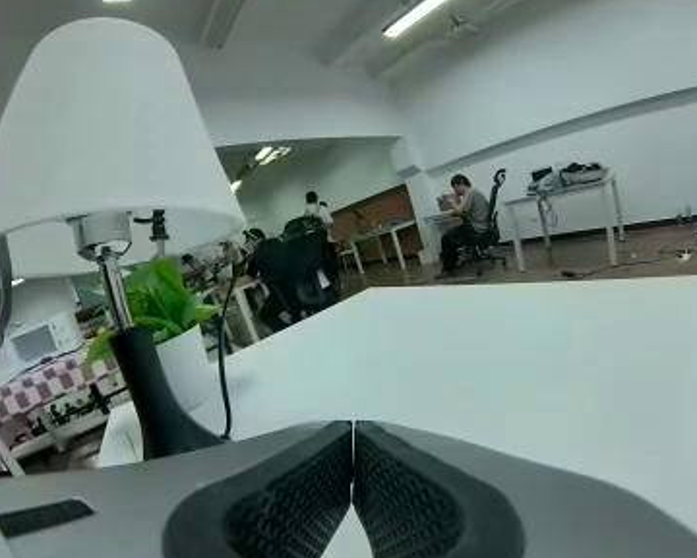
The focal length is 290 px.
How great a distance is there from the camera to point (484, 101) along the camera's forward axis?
343.6 cm

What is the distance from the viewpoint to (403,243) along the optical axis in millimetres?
5285

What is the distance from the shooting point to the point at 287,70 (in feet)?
10.976

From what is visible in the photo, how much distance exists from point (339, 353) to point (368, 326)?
0.300 feet

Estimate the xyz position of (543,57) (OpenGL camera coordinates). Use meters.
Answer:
(2.394, 2.752, -2.702)

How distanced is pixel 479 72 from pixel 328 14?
2120 mm

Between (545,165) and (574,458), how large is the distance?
167.12 inches

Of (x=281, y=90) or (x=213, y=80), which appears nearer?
(x=213, y=80)

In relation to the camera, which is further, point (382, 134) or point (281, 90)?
point (382, 134)

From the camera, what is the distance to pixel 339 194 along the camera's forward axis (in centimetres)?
587.9

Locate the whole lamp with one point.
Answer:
(101,144)

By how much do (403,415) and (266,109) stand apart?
3.823 m

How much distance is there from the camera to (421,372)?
1.029 feet

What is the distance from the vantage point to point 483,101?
3.453 m

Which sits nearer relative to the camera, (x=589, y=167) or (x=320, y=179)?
(x=589, y=167)

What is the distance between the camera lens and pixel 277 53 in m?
3.243

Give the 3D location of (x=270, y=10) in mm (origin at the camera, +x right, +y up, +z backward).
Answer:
(-872, 2944, -2503)

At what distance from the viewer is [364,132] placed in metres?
4.129
